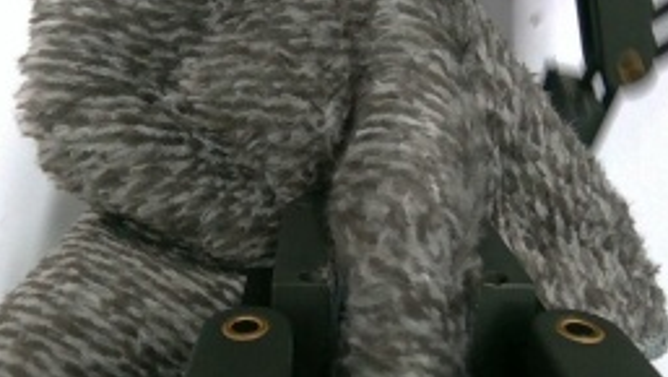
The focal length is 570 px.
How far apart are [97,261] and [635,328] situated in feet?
0.293

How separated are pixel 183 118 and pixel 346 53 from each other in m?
0.029

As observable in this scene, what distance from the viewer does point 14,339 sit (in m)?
0.083

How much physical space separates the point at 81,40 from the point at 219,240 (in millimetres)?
39

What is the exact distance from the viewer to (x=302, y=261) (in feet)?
0.261

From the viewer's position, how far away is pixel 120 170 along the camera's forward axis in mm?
87

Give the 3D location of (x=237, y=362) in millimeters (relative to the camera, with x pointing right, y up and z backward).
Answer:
(-11, -20, -63)

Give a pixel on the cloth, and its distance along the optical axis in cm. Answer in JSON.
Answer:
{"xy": [297, 110], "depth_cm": 8.9}

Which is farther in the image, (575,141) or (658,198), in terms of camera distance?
(658,198)

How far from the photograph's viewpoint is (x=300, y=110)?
0.089 metres

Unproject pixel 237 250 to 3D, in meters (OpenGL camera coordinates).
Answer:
(-0.016, -0.010, -0.093)

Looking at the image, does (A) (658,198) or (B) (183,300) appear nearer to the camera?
(B) (183,300)

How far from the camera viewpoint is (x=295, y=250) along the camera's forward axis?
0.268ft

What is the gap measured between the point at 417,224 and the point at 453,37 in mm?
35

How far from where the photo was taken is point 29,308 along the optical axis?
86mm

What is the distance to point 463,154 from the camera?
8.5 centimetres

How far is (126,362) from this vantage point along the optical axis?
0.084 meters

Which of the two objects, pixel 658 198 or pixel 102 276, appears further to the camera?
pixel 658 198
